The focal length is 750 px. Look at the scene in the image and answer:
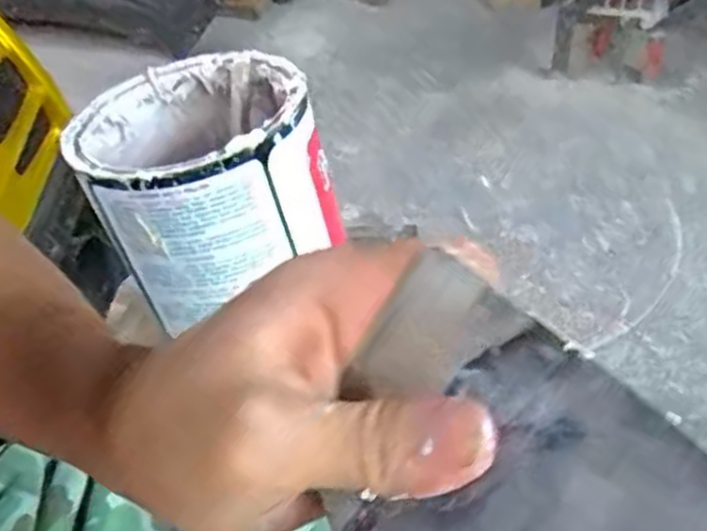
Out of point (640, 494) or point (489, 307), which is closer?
point (640, 494)

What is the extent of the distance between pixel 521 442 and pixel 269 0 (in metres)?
2.774

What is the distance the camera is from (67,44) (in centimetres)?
258.7

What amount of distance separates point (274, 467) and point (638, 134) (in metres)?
2.009

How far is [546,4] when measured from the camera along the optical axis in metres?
2.444

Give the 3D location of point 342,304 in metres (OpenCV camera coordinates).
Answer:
(-0.002, 0.010, 0.199)

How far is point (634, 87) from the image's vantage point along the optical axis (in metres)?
2.033

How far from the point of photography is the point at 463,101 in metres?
2.356

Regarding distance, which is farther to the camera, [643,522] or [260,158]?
[260,158]

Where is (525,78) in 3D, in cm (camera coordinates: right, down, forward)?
(52.8, -56.5, 227.7)

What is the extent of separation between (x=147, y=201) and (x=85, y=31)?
90.60 inches

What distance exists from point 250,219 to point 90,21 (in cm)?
230.1

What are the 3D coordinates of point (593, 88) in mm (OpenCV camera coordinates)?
(691, -503, 2117)

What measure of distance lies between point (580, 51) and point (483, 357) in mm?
2195

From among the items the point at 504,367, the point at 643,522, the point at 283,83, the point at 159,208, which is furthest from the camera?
the point at 283,83

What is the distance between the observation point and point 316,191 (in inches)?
21.43

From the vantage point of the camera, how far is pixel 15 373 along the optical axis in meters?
0.276

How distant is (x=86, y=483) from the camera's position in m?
0.387

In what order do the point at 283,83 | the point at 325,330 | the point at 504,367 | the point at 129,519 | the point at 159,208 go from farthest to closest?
the point at 283,83
the point at 159,208
the point at 129,519
the point at 325,330
the point at 504,367

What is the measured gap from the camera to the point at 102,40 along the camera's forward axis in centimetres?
256.6

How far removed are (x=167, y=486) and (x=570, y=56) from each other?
220.6 cm

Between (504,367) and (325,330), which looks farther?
(325,330)

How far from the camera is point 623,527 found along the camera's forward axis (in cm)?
15.8
